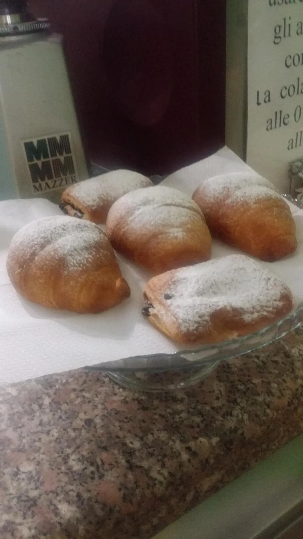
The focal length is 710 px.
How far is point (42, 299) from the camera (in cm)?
59.0
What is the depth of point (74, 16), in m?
0.819
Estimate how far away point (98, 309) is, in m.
0.583
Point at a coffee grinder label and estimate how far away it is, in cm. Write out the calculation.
Location: (50, 162)
Edges: (50, 135), (50, 190)
Size in pixels = 190 - 135 = 55 px
Physical size ≈ 6.0 cm
Depth = focal length · physical size / size in pixels = 710 · 6.0 / 55 = 77.5 cm
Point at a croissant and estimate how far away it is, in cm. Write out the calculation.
Location: (215, 301)
Edges: (143, 308), (290, 292)
Size in pixels = √((290 - 143)² + (308 - 292)²) = 148 px
Physical size ≈ 11.8 cm
Depth = focal length · physical size / size in pixels = 710 · 11.8 / 148 = 56.6 cm
